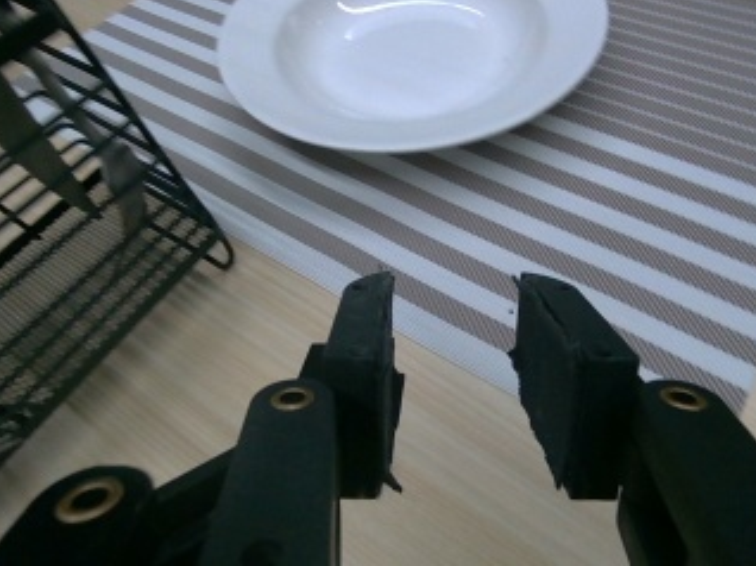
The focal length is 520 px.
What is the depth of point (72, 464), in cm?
20.2
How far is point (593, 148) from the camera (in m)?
0.263
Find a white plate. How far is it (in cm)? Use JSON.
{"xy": [372, 72], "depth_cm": 29.9}
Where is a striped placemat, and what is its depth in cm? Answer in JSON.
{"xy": [643, 196], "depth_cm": 24.5}
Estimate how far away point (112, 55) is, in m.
0.346
